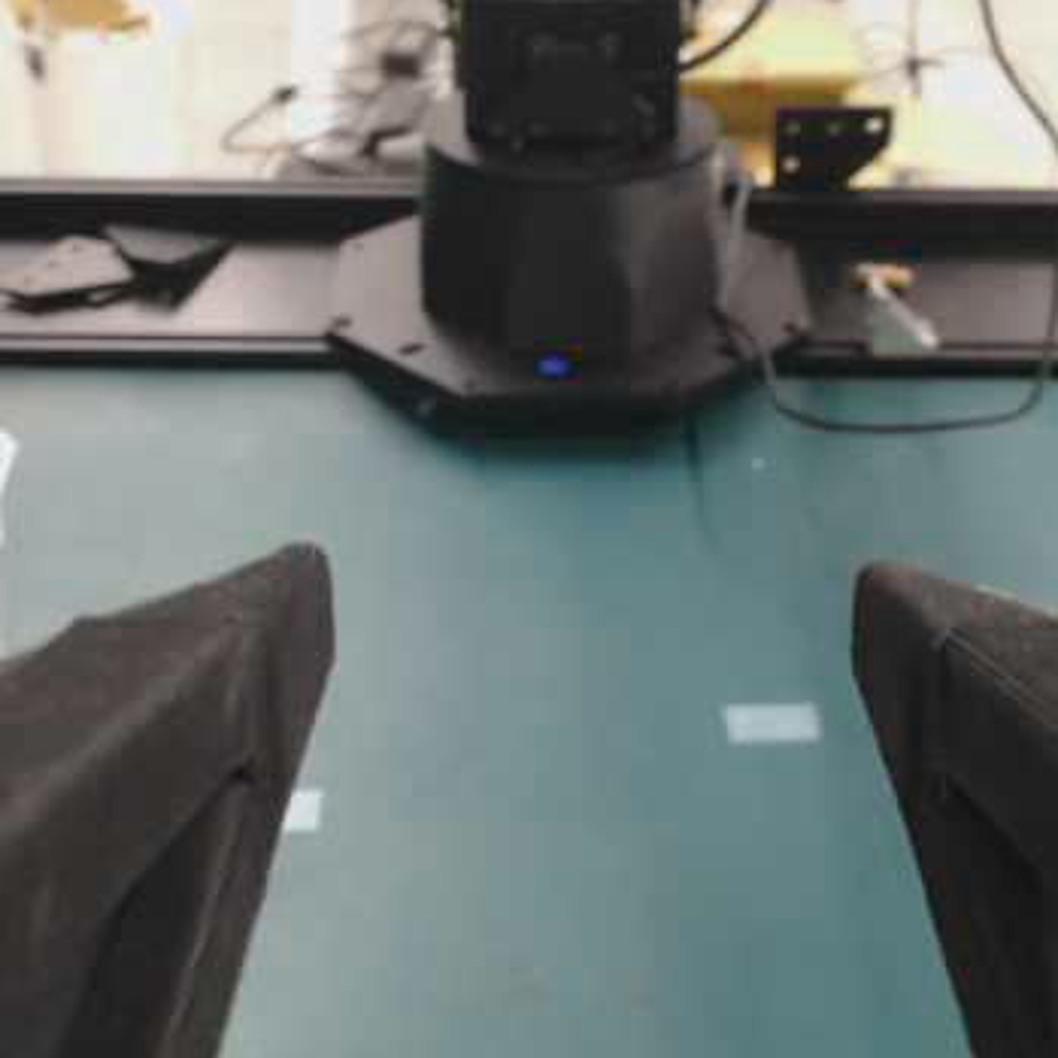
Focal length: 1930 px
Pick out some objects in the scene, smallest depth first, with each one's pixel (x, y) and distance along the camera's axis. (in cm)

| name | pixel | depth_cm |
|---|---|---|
| black plastic part | [613, 262] | 77.5 |
| black plastic part | [383, 322] | 81.7 |
| black plastic part | [80, 271] | 89.1 |
| black plastic part | [168, 265] | 89.4 |
| black plastic part | [816, 150] | 97.8 |
| yellow plastic object | [795, 59] | 117.8 |

